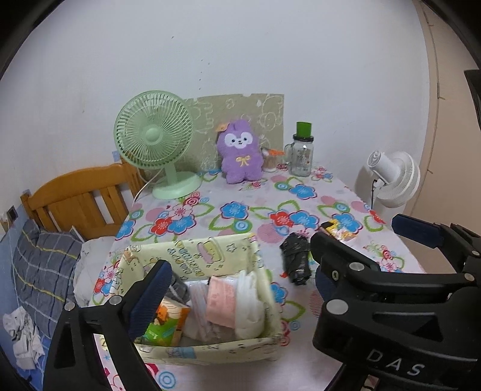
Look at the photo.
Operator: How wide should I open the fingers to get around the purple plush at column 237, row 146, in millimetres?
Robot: About 126 millimetres across.
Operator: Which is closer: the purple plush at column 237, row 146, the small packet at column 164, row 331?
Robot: The small packet, by the look of it.
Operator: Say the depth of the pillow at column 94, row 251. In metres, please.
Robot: It's about 0.469 metres away.
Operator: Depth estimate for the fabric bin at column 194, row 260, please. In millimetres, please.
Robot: Estimated at 259 millimetres.
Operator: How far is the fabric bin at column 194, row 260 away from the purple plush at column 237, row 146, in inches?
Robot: The distance is about 16.4 inches.
